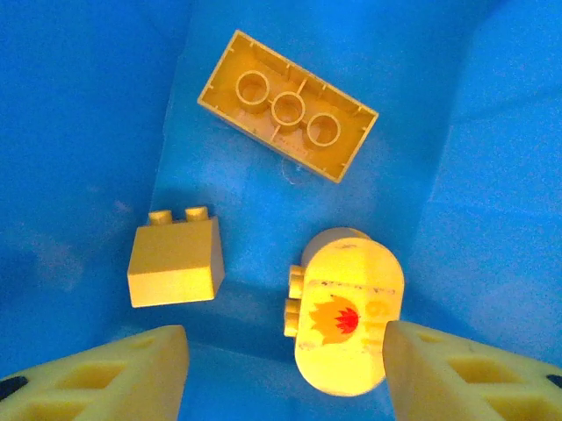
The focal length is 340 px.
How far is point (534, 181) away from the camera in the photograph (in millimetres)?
109

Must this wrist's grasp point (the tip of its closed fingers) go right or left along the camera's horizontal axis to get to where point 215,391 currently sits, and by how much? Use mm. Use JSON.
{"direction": "left", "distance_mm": 28}

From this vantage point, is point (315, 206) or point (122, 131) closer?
point (122, 131)

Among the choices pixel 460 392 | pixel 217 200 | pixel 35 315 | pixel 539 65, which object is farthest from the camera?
pixel 217 200

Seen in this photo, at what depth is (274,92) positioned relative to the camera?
5.72 inches

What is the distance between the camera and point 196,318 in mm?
163

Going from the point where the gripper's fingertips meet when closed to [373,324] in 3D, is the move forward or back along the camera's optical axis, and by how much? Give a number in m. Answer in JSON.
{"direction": "forward", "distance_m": 0.038}

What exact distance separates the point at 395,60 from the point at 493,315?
0.114 metres

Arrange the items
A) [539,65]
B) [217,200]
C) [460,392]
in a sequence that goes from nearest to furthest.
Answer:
[460,392], [539,65], [217,200]

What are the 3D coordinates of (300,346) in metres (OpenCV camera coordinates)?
(0.007, 0.053, 0.132)

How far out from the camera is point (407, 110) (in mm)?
157

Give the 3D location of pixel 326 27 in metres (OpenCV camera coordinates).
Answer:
(0.020, -0.083, 0.154)

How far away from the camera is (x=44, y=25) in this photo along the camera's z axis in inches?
3.22

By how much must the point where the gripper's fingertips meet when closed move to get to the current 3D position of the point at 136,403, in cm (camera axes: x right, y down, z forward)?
(-2.9, 0.1, -2.9)

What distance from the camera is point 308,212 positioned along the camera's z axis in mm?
160

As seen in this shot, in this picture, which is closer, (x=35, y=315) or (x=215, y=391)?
(x=35, y=315)

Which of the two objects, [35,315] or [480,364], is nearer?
[480,364]

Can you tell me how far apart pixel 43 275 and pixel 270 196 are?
92 millimetres

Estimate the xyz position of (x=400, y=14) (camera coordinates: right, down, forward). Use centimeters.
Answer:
(5.4, -8.9, 15.3)

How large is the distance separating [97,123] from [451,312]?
141mm

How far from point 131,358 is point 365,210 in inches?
4.66

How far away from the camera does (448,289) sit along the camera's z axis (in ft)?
0.434

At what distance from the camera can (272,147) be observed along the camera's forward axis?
0.474ft

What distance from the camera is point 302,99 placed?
0.443ft

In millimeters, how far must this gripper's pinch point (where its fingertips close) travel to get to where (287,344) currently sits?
77

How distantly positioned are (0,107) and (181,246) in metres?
0.077
